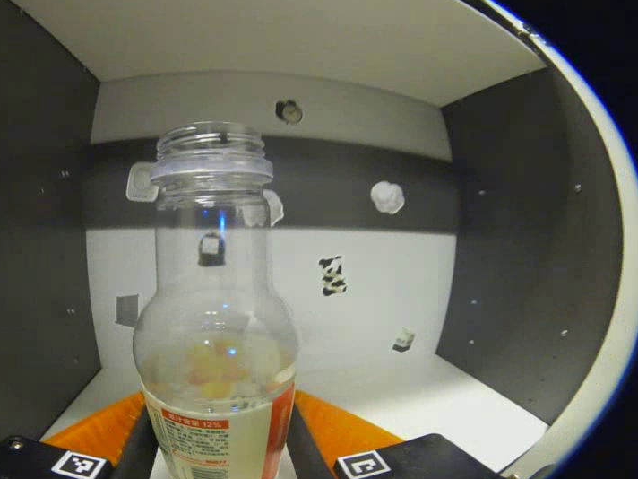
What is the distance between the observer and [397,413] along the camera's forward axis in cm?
25.3

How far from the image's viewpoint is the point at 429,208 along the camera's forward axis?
1.213ft

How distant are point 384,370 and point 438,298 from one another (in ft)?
0.441

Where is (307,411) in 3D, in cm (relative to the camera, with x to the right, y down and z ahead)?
(0.1, 8.9, 11.2)

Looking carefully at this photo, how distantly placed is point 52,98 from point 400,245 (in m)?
0.422

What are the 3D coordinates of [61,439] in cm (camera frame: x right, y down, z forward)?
(-8.8, 8.8, 4.8)

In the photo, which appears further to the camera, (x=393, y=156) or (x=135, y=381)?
(x=393, y=156)

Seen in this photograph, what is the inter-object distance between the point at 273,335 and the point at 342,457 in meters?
0.057

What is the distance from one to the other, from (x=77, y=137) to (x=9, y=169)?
0.126 metres

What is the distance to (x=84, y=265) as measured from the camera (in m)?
0.235

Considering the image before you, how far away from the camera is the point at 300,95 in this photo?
1.039 ft

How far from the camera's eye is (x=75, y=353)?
0.627 feet

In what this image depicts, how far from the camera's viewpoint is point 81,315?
0.218 meters

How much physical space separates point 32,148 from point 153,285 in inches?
8.10

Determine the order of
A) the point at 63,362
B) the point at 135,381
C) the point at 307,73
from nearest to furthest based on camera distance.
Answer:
1. the point at 63,362
2. the point at 135,381
3. the point at 307,73

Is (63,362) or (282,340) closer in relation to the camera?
(282,340)

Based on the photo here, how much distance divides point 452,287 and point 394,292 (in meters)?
0.106

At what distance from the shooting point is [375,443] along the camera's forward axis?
3.39 inches

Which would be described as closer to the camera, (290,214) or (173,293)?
(173,293)

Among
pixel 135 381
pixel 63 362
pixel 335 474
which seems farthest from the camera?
pixel 135 381

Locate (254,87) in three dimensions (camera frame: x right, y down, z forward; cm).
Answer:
(-6.0, -21.1, 30.0)

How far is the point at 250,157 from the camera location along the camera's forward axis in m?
0.089

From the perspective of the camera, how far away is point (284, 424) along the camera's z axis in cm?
9.5
